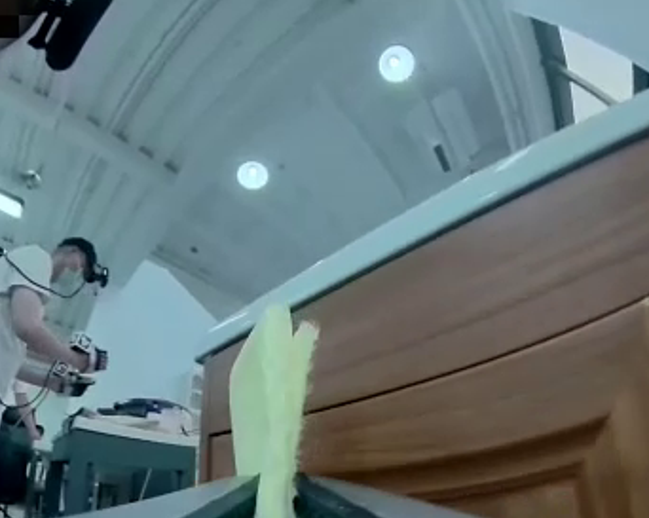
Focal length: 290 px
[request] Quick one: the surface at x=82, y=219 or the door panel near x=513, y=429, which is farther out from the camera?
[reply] The surface at x=82, y=219.
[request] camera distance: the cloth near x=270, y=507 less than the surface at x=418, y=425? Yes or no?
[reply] Yes.
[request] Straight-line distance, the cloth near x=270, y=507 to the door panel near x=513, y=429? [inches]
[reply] 3.7 in.
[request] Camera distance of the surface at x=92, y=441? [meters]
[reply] 0.494 m.
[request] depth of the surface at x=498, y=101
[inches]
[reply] 164.6 in.
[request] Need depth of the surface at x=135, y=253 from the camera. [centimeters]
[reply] 259.3 cm.
